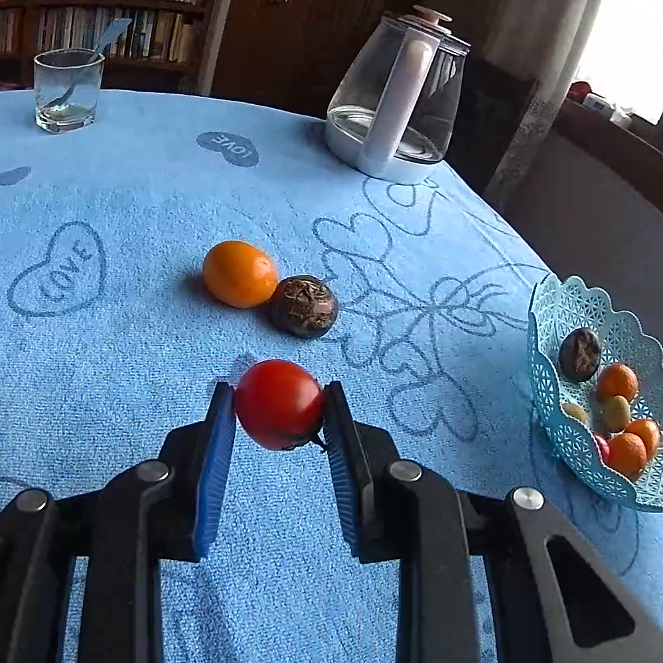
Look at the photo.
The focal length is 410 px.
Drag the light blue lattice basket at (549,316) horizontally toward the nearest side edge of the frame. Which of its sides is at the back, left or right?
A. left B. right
A. left
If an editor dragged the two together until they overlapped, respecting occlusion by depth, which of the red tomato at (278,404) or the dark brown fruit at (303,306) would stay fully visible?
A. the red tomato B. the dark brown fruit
A. the red tomato
